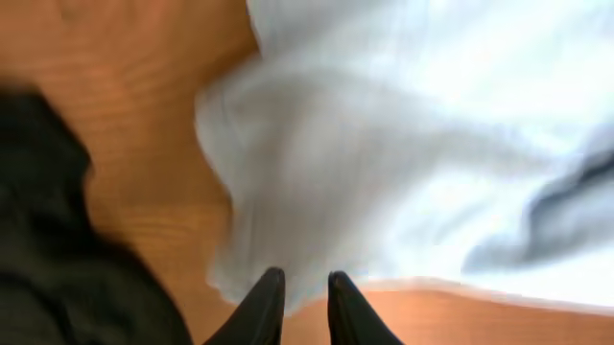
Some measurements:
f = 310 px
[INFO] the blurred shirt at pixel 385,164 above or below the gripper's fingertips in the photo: above
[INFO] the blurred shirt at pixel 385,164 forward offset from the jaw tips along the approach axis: 10 cm
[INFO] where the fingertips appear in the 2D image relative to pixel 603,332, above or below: above
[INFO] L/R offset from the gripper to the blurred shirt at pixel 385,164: 5 cm to the right
